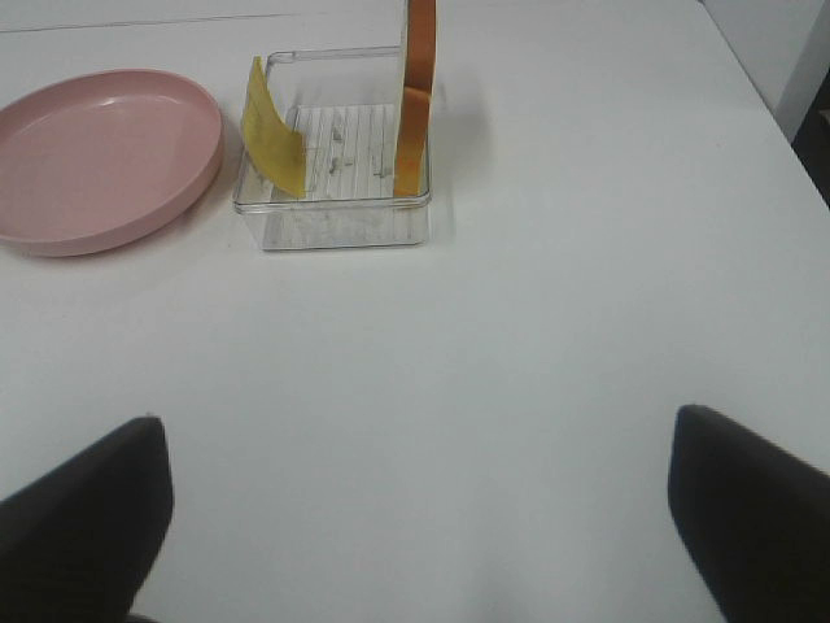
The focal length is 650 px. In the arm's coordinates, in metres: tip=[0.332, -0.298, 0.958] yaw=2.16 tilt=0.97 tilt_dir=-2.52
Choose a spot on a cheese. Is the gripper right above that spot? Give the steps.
Cheese: pixel (274, 136)
Where the gripper would land: below the picture
Gap right in the picture ≈ -0.111 m
Gap up in the picture ≈ 0.335 m
Picture right, in the arm's axes = (cos(yaw), sin(yaw)) = (cos(2.16), sin(2.16)) = (-0.556, 0.831)
Picture up, in the arm's axes = (-sin(yaw), cos(yaw)) = (-0.831, -0.556)
Move = gap right × picture right + gap up × picture up = -0.111 × (-0.556, 0.831) + 0.335 × (-0.831, -0.556) = (-0.217, -0.279) m
Target = tip + move = (0.332, -0.298) + (-0.217, -0.279) = (0.115, -0.577) m
Distance to move = √((-0.217)² + (-0.279)²) = 0.353 m
Lined up (within 0.02 m)? 0.353 ≥ 0.02, so no
